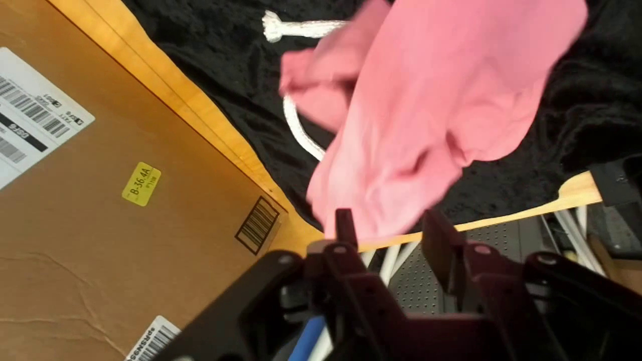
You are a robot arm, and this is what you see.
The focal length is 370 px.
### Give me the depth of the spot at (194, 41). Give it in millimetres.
382 mm

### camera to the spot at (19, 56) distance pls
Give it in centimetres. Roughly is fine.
37 cm

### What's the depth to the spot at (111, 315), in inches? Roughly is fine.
13 in

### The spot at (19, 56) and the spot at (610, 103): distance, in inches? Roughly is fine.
21 in

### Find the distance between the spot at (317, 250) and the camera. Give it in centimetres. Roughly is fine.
13 cm

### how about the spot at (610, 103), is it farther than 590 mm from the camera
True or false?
false

